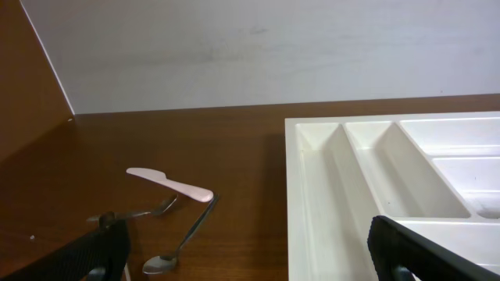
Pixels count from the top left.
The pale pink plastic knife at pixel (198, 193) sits 36.1 centimeters from the camera.
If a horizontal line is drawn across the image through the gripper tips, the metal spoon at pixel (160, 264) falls below it.
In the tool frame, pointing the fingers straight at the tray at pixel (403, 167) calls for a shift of 21.5 centimeters to the right and 11.7 centimeters down.
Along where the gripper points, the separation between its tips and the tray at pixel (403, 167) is 23.2 centimeters.
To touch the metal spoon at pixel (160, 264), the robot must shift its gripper 9.5 centimeters to the left, 16.3 centimeters down and 11.2 centimeters forward.
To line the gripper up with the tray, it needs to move 21.5 centimeters to the right.
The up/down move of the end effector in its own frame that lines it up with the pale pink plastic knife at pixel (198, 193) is 15.4 centimeters down.
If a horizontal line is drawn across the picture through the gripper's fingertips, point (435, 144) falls above it.
